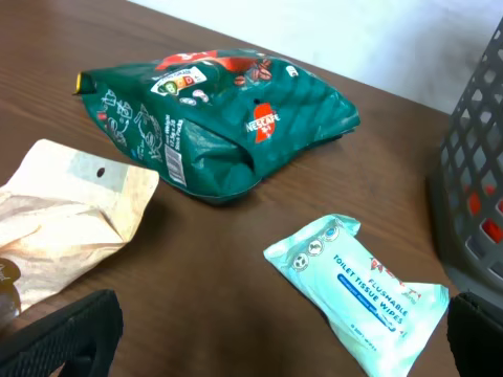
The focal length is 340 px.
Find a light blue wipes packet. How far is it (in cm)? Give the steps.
Location: (384, 312)
Edge pixels: (312, 222), (422, 348)
Span in the image = √((422 − 312)² + (348 − 222)²) = 167 px
Actual span ≈ 11.5 cm
Distance from the camera = focal length × actual span / span in the image = 340 × 11.5 / 167 = 23.4 cm
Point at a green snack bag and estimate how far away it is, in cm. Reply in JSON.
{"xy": [212, 114], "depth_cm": 27.6}
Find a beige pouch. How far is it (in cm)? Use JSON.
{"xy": [37, 230], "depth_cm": 19.2}
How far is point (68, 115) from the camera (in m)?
0.340
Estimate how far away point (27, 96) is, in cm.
34.5
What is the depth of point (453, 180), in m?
0.334
